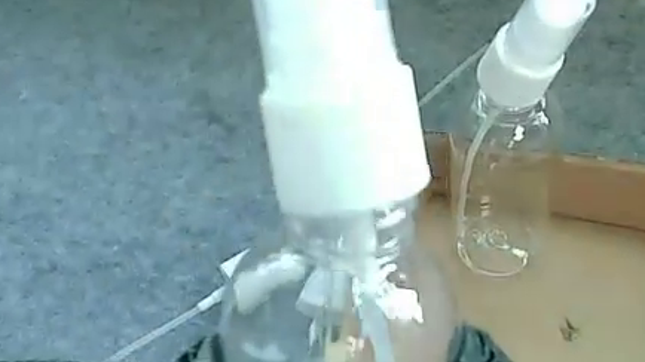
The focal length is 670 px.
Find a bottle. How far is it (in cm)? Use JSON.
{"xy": [504, 135], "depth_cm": 23.2}
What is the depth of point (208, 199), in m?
0.346
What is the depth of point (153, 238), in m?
0.338
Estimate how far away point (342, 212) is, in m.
0.103
